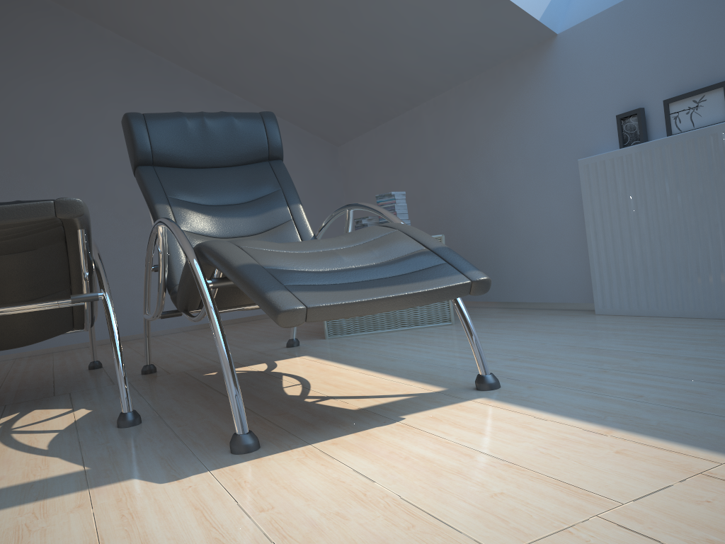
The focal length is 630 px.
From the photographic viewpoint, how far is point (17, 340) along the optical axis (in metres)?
2.43

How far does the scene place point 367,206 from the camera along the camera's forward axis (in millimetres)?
2442

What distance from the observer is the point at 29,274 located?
2.21 metres

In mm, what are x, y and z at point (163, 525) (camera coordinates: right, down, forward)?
(-365, 464, 1151)

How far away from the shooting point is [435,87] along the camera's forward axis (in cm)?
433

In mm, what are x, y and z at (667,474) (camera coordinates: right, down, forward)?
(534, 354, 1100)

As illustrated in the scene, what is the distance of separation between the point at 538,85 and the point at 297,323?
104 inches

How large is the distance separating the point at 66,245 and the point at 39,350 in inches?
120

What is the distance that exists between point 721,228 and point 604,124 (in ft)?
2.85

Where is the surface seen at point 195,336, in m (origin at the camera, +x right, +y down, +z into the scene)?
(-1.26, 0.49, 4.72)

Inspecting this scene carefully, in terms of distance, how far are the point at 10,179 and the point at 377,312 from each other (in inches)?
167

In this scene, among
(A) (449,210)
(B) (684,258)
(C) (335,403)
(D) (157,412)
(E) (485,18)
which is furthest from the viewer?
(A) (449,210)

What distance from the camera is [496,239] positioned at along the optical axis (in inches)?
159

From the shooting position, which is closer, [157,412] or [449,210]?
[157,412]

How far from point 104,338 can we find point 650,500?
4.73 meters

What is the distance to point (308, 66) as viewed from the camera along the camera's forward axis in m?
4.62

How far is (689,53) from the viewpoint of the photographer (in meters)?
2.73

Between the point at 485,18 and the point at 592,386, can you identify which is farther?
the point at 485,18

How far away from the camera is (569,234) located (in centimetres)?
348

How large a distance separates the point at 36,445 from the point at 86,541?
908 mm

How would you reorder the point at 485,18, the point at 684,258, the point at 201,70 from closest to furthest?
the point at 684,258 → the point at 485,18 → the point at 201,70

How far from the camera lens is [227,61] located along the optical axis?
16.3 ft

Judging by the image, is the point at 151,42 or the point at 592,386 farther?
the point at 151,42
